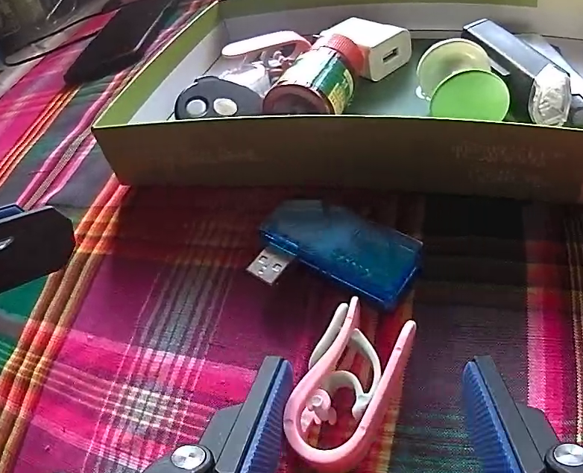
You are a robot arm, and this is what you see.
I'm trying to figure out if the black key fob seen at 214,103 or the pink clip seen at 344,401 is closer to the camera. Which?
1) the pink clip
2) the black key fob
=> 1) the pink clip
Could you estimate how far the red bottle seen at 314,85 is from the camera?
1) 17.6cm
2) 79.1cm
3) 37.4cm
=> 1) 17.6cm
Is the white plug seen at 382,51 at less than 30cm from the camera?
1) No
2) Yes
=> 2) Yes
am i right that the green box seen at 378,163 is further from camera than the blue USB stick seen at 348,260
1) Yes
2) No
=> 1) Yes
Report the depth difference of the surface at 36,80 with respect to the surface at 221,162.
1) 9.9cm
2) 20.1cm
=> 2) 20.1cm
